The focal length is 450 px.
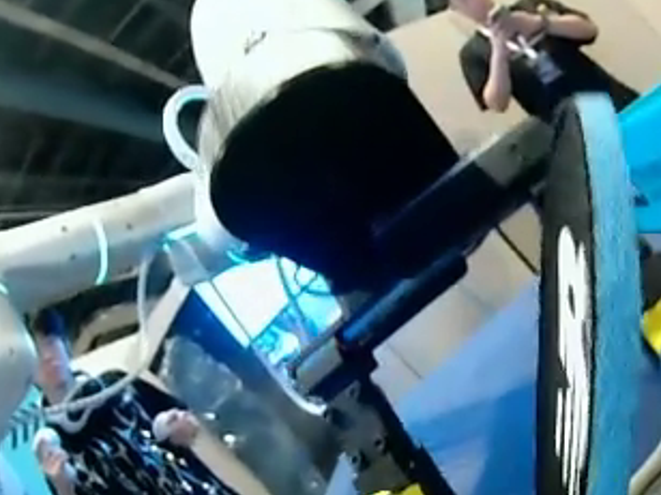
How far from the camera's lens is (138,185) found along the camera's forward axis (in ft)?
18.163

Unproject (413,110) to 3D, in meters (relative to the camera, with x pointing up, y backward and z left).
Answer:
(0.041, -0.129, -0.022)

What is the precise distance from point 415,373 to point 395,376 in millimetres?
93

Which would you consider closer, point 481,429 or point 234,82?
point 234,82

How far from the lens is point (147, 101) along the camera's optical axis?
475.3 cm

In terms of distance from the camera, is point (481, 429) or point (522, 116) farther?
point (522, 116)

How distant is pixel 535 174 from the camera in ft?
0.447

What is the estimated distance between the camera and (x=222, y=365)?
2445mm

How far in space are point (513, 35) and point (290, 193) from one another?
1.734 metres

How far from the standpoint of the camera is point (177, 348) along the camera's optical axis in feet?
8.210

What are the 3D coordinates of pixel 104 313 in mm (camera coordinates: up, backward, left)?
(-688, -5486, 3096)

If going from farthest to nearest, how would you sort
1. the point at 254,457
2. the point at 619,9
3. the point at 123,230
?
the point at 254,457 → the point at 619,9 → the point at 123,230

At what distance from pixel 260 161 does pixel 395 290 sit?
0.072 m

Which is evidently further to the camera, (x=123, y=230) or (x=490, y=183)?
(x=123, y=230)

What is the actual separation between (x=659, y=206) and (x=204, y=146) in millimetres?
469

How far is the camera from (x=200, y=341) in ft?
8.123

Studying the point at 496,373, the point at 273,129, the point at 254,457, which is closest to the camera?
the point at 273,129

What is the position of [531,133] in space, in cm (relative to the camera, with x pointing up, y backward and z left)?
(4.0, -13.7, -6.4)

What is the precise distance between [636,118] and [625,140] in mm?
48

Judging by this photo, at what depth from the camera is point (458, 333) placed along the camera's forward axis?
1.838 m

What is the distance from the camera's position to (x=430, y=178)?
0.502ft

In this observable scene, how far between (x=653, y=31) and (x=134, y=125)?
16.403ft

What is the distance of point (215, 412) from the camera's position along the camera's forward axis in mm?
2452
